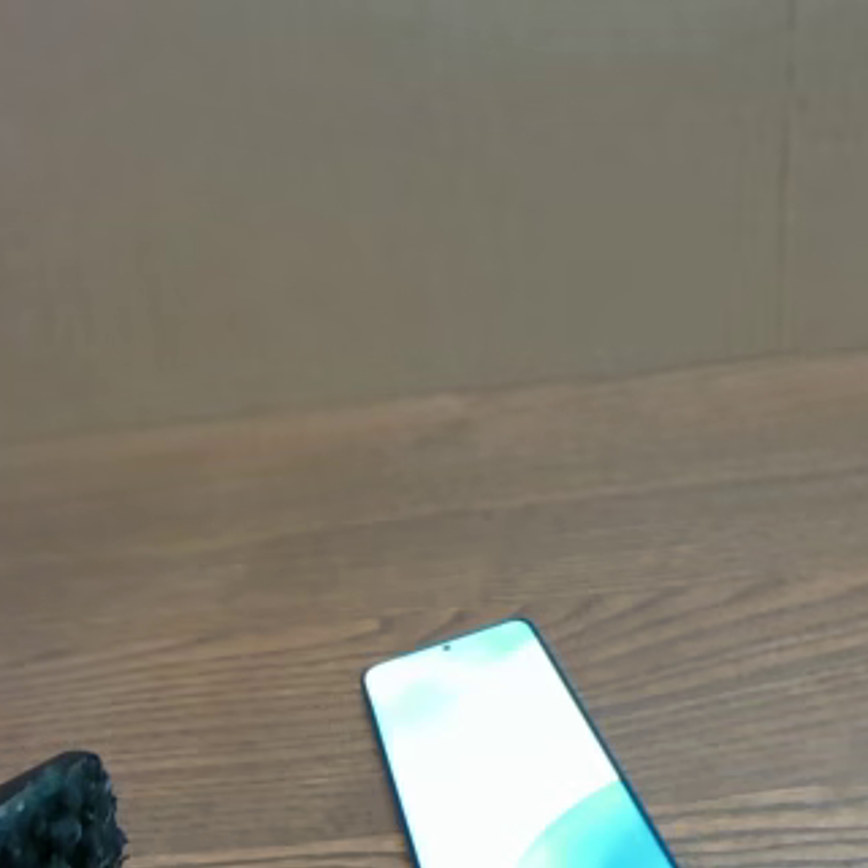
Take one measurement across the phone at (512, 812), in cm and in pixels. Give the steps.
Actual size ≈ 7.4 cm
Edge pixels: (410, 847), (623, 775)
Size in pixels = √((623 - 410)² + (847 - 775)²) = 225 px
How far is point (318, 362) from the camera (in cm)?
61.6
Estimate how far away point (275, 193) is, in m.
0.563
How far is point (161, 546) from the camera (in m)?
0.488
